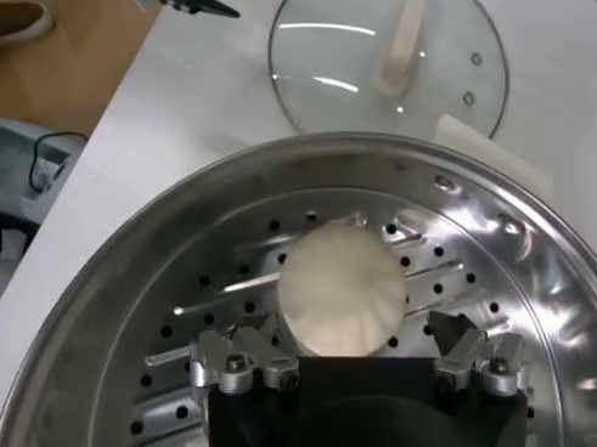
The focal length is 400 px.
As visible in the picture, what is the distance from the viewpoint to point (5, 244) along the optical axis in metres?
0.85

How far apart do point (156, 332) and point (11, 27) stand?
1.41 meters

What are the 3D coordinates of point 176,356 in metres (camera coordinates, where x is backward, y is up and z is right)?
(-0.239, -0.078, -0.070)

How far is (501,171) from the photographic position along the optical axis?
218mm

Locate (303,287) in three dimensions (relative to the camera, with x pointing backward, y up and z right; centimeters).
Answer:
(-22.2, -3.5, 0.3)

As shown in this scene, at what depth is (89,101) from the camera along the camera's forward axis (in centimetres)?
124.0

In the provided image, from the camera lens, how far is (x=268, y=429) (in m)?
0.12

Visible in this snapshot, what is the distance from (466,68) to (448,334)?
14.97 inches

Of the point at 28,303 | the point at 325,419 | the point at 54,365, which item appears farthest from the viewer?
the point at 28,303

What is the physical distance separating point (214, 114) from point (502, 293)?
32.9 cm

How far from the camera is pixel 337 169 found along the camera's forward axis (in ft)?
0.77

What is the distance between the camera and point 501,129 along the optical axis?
44.6 centimetres

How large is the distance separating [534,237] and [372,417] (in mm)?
142

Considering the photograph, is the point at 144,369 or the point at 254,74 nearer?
the point at 144,369

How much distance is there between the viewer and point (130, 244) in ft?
0.61

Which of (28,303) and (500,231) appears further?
(28,303)

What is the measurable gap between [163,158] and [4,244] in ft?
2.06

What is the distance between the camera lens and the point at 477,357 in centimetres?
15.5

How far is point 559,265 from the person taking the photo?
0.654 feet

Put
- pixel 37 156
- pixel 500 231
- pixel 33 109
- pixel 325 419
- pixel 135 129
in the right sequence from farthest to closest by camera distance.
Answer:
pixel 33 109
pixel 37 156
pixel 135 129
pixel 500 231
pixel 325 419

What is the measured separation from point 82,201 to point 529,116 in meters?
0.50

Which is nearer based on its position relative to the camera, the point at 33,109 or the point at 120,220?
the point at 120,220

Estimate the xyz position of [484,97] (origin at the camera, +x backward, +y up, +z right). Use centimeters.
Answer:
(-45.1, 14.9, 22.0)
